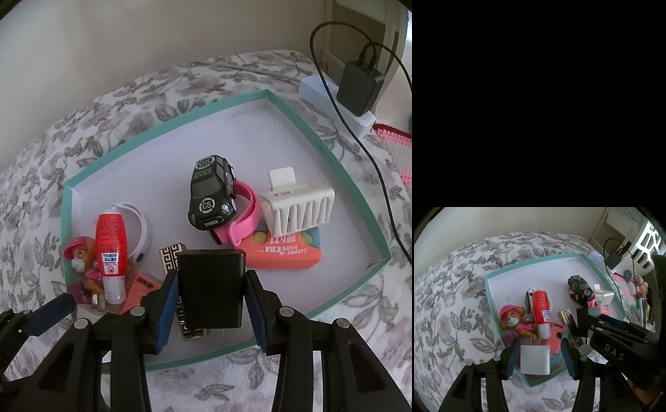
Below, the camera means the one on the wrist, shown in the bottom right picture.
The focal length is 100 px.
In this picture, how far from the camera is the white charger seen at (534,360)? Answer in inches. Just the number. 4.7
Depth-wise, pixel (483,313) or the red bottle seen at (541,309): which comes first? red bottle seen at (541,309)
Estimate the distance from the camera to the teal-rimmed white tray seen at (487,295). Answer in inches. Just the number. 6.2
